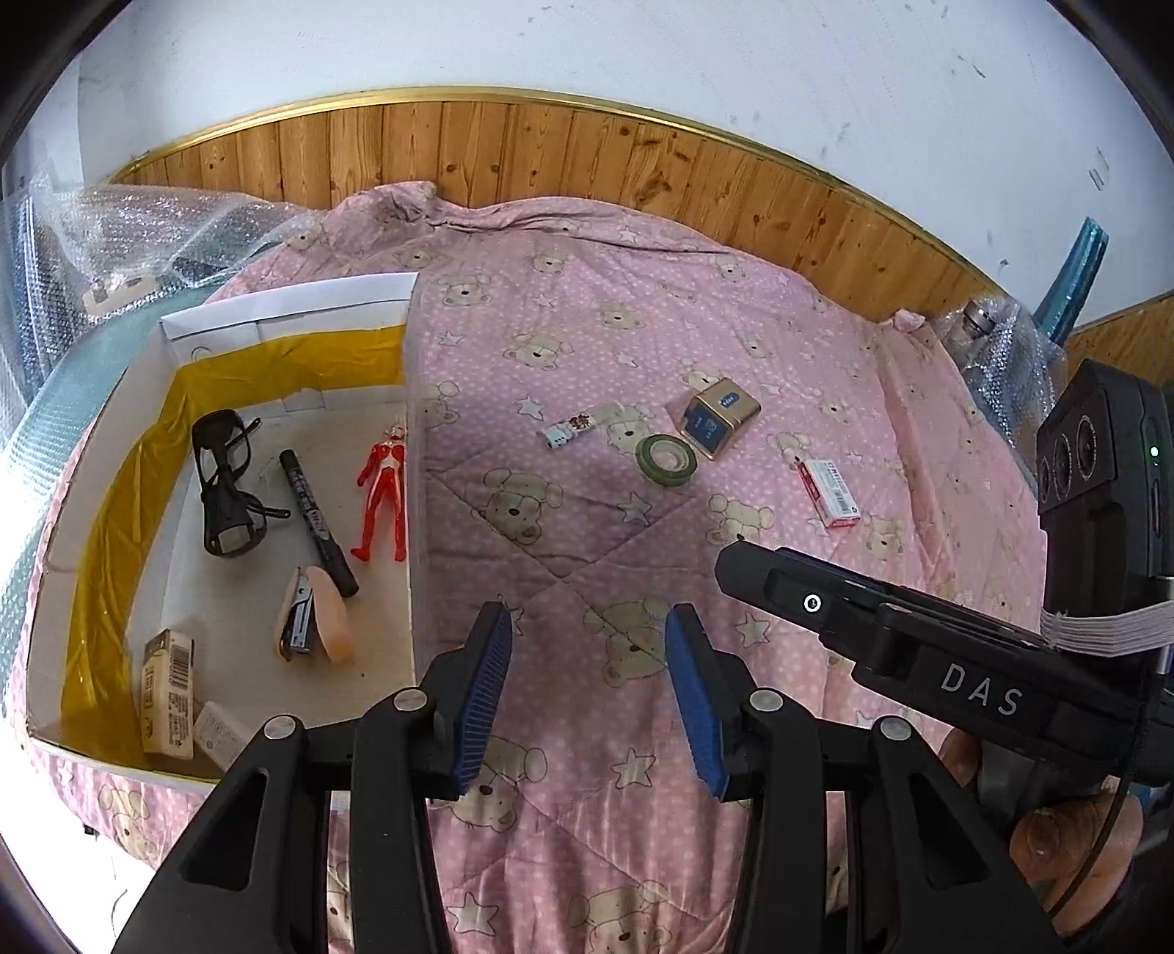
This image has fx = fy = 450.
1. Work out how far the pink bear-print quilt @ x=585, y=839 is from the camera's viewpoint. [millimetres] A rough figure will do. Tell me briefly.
Somewhere near 197 mm.
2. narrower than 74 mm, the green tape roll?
yes
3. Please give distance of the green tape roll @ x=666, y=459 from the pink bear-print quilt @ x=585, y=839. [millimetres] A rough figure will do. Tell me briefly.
About 292 mm.
